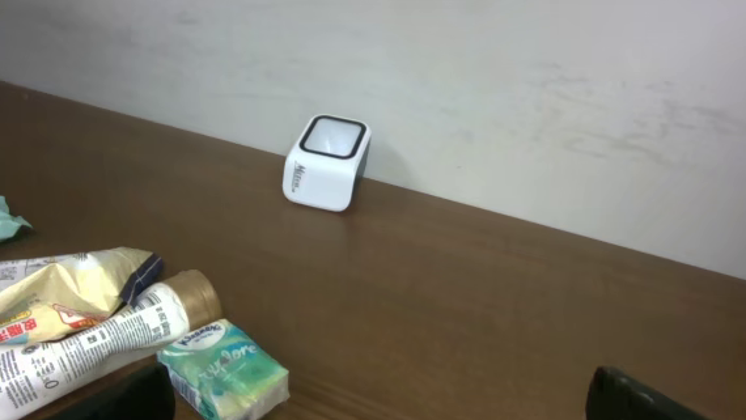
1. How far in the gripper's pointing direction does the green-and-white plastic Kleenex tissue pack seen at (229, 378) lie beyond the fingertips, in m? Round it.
about 0.13 metres
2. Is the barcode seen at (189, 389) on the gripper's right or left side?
left
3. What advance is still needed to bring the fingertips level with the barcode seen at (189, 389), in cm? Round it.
about 12 centimetres
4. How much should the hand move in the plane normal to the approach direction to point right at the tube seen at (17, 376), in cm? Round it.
left: 20 centimetres, then down: 10 centimetres
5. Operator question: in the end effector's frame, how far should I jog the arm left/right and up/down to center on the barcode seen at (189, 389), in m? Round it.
left: 0.12 metres, then down: 0.13 metres
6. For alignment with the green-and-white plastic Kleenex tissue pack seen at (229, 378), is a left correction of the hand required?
yes
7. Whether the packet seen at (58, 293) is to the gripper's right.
no
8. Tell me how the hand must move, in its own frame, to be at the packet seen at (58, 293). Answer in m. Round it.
left: 0.22 metres, then down: 0.09 metres, then forward: 0.17 metres
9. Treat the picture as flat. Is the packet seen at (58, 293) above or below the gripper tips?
above
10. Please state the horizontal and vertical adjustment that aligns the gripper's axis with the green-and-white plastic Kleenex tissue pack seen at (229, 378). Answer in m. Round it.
left: 0.09 metres, then down: 0.12 metres
